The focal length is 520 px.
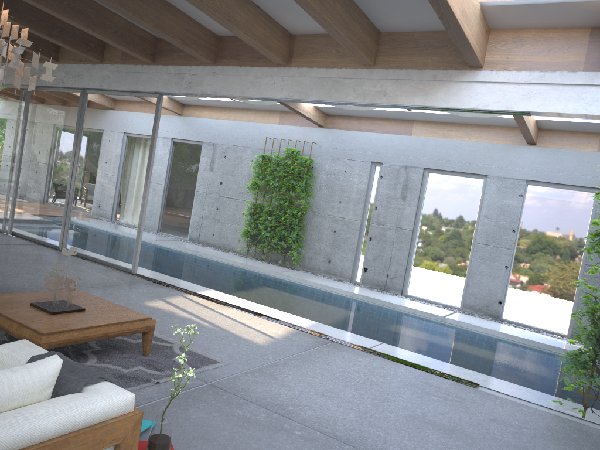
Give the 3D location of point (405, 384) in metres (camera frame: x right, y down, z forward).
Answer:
(0.99, 1.50, 4.89)

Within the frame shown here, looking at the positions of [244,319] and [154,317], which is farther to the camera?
[244,319]

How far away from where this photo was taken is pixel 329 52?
6.07m

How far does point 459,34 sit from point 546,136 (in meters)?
5.15

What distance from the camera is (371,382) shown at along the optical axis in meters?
4.78

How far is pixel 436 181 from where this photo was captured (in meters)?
9.77

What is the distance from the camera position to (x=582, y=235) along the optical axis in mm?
8488

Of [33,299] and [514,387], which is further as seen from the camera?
[514,387]

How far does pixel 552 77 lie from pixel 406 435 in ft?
11.3

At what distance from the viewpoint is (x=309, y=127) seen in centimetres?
1119

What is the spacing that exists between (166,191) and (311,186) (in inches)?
179

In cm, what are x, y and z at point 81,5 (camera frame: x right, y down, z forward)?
(-273, -274, 650)

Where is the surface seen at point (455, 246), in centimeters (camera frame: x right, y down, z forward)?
(286, 39, 954)

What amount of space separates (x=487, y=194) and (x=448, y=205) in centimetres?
74

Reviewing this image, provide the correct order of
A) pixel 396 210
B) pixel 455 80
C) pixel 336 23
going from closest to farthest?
pixel 336 23
pixel 455 80
pixel 396 210

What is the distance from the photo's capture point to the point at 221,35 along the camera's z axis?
6.92m

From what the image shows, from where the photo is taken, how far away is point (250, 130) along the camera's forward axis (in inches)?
473

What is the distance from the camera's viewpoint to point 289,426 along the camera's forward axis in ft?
11.8

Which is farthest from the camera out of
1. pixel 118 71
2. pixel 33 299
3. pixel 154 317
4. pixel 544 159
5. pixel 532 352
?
pixel 544 159

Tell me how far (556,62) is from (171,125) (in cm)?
1028

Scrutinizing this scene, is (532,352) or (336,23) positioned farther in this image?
(532,352)

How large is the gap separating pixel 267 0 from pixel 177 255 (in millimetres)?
6489

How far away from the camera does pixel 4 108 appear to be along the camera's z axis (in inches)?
384
